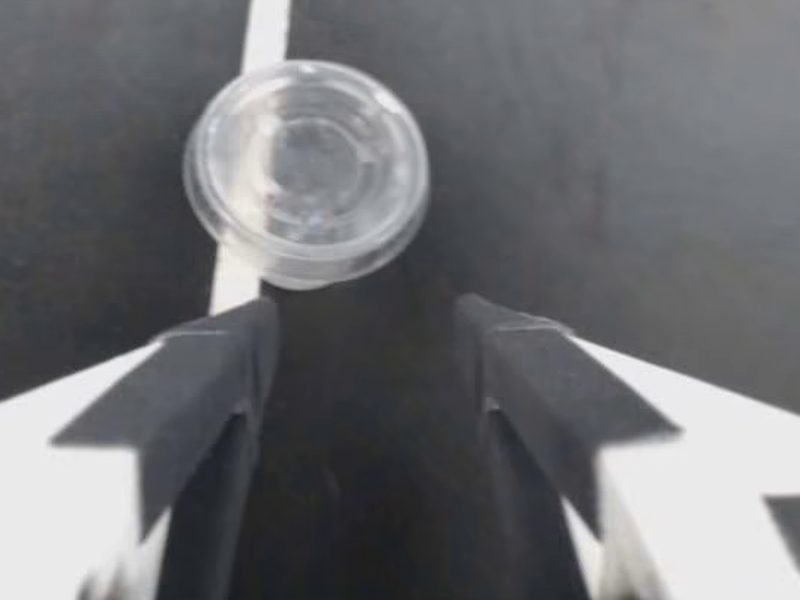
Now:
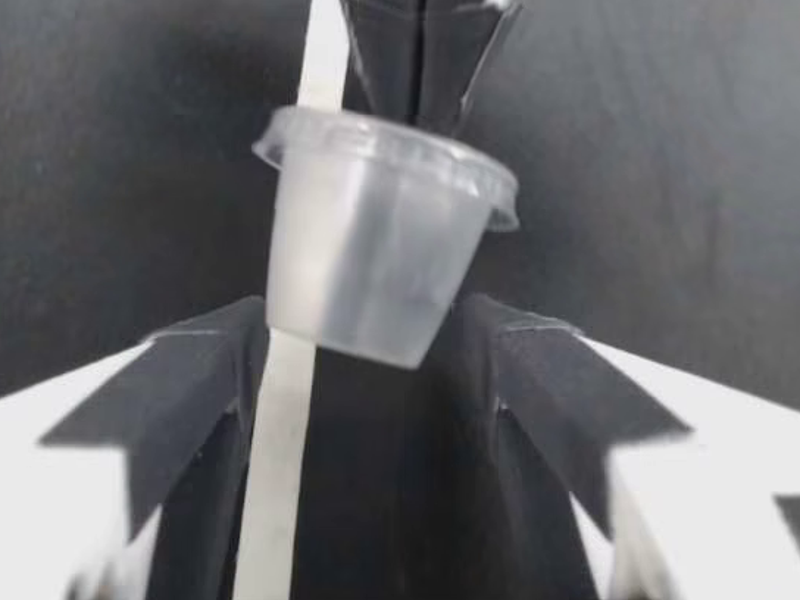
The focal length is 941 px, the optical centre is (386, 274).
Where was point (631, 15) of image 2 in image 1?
[530, 16]
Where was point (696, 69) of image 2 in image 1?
[586, 62]
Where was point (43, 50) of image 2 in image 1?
[12, 49]
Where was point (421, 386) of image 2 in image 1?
[348, 331]
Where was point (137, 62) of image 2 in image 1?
[96, 59]
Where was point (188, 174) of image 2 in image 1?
[143, 154]
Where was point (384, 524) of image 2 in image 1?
[317, 447]
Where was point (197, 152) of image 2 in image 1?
[151, 135]
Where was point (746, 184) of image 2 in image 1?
[628, 159]
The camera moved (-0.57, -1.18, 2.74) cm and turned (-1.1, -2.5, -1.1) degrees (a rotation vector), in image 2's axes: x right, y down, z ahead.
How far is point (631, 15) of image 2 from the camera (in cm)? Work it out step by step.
Same point in image 1: (530, 16)
Lens distortion: small
Corrected for the turn = (530, 16) rotated by (1.1, 2.5, 1.1) degrees = (578, -2)
Disparity in x = 578 - 631 = -53 px
Pixels from centre = 578 - 386 = 192 px
Depth = (focal length × move right - pixels from centre × move ahead) / disparity = (941 × (-0.57) - 192 × 2.74) / (-53) = (-536.37 - 526.08) / (-53) = -1062.45 / (-53) = 20.0 cm
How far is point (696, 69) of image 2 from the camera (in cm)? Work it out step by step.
Same point in image 1: (586, 62)
Lens distortion: small
Corrected for the turn = (586, 62) rotated by (1.1, 2.5, 1.1) degrees = (635, 45)
Disparity in x = 635 - 696 = -61 px
Pixels from centre = 635 - 386 = 249 px
Depth = (focal length × move right - pixels from centre × move ahead) / disparity = (941 × (-0.57) - 249 × 2.74) / (-61) = (-536.37 - 682.26) / (-61) = -1218.63 / (-61) = 20.0 cm
